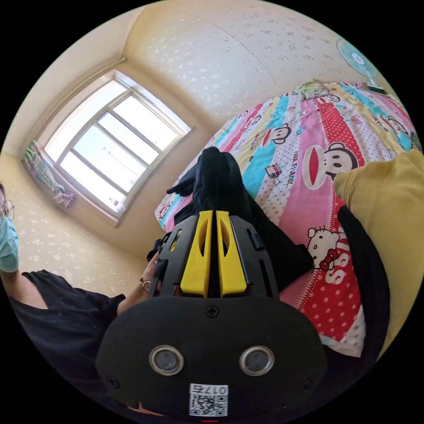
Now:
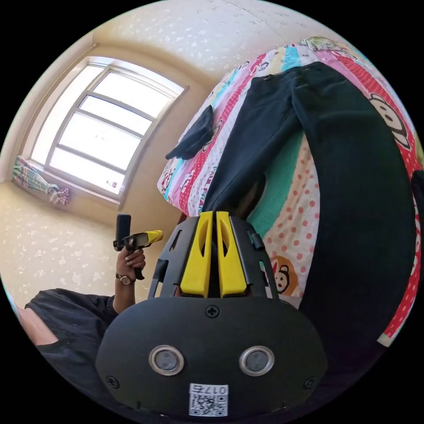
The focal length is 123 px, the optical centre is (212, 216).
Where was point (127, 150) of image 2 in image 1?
[133, 175]
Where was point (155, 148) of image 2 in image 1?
[158, 179]
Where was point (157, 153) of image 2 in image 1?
[159, 184]
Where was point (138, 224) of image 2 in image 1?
[131, 244]
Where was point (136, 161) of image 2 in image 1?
[139, 187]
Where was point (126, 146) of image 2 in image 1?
[132, 171]
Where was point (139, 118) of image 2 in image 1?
[148, 148]
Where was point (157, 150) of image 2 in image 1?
[159, 182]
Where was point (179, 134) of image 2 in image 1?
[180, 170]
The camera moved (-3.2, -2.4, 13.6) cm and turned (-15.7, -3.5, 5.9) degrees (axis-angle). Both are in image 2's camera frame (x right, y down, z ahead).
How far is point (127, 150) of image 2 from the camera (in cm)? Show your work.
Same point in image 1: (133, 175)
Lens distortion: too large to triangulate
Depth by eye ≈ 122.1 cm
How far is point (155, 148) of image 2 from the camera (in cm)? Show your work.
Same point in image 1: (158, 179)
Lens distortion: too large to triangulate
Depth by eye ≈ 122.6 cm
